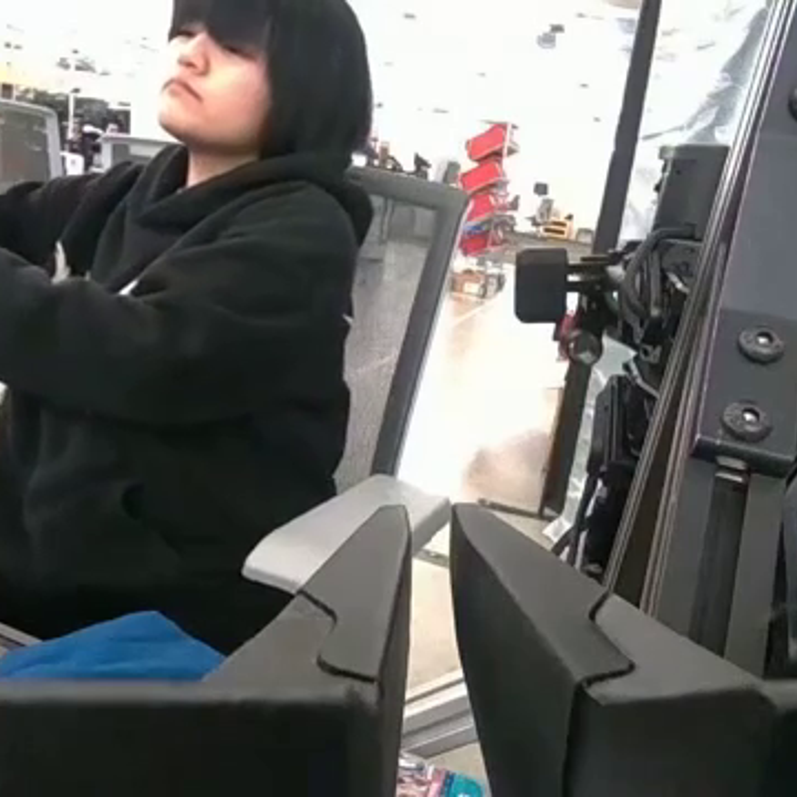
the black hoodie lateral position vs fingertips (cm; positive means right): -14
gripper advance to level with the black hoodie (cm): 34
